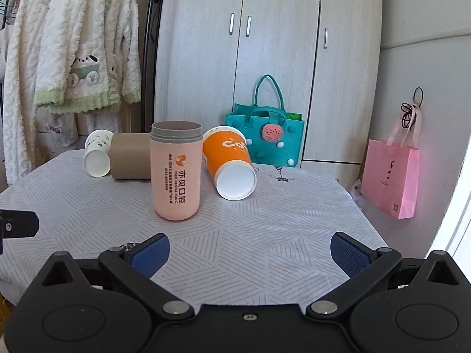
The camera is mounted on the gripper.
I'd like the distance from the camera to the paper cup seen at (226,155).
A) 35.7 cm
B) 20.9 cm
A

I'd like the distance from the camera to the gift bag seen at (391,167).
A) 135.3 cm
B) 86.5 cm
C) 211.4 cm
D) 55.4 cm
B

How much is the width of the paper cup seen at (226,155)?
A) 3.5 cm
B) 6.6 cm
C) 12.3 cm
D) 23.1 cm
B

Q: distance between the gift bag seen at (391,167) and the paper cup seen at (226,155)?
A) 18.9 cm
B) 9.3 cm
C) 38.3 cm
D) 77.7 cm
D

